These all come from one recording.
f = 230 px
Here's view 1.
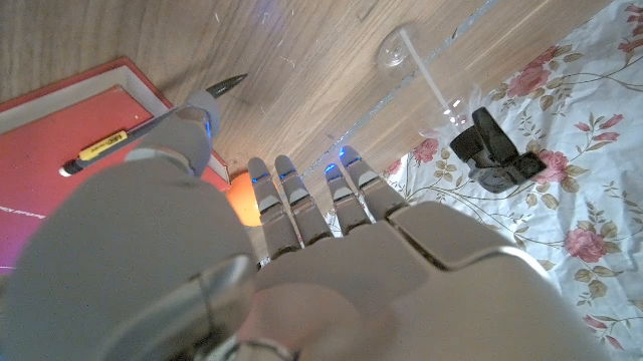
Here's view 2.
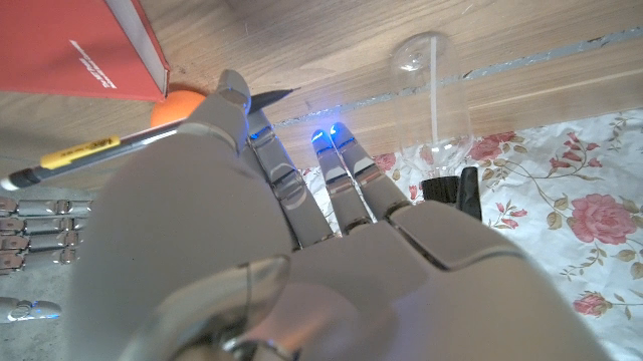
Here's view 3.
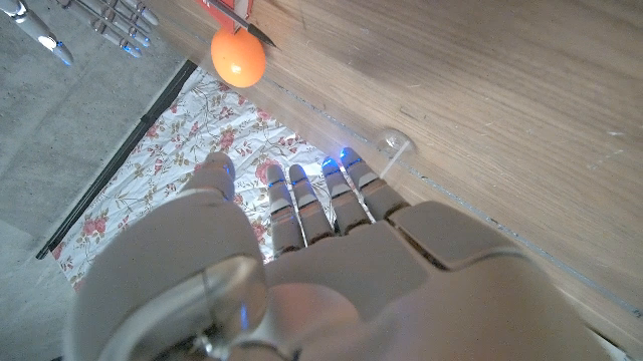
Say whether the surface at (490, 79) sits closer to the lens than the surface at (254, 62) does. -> Yes.
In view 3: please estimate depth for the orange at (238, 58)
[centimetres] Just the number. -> 30.5
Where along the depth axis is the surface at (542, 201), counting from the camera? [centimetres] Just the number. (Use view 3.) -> 22.5
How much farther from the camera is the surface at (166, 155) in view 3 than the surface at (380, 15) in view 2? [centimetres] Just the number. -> 61.2
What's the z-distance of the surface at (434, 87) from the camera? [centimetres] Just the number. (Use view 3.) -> 19.3
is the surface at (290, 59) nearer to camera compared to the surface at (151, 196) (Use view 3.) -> Yes.
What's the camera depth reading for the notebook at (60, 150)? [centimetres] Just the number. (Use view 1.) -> 15.6
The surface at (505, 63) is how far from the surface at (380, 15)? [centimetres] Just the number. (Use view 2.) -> 17.6
